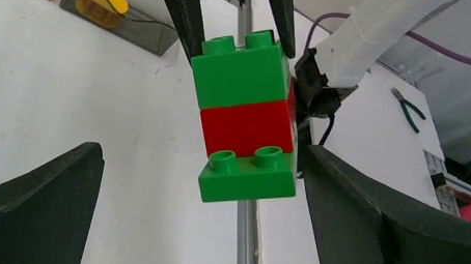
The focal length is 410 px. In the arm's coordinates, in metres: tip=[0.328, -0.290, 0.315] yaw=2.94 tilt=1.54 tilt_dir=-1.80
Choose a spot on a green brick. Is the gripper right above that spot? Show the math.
Green brick: pixel (230, 75)
Where the gripper would land: (200, 153)
Error right in the image ≈ -0.004 m
Error up in the image ≈ 0.018 m
Image right, in the arm's axes = (cos(yaw), sin(yaw)) = (cos(2.94), sin(2.94)) = (-0.980, 0.200)
Image up, in the arm's axes = (-sin(yaw), cos(yaw)) = (-0.200, -0.980)
Move = error right · image right + error up · image up = -0.004 · (-0.980, 0.200) + 0.018 · (-0.200, -0.980) = (0.000, -0.018) m
Goal = tip + move = (0.328, -0.290) + (0.000, -0.018) = (0.328, -0.308) m
Distance to move = √(0.000² + (-0.018)²) = 0.018 m
Lined up (within 0.02 m)? 0.018 < 0.02, so yes
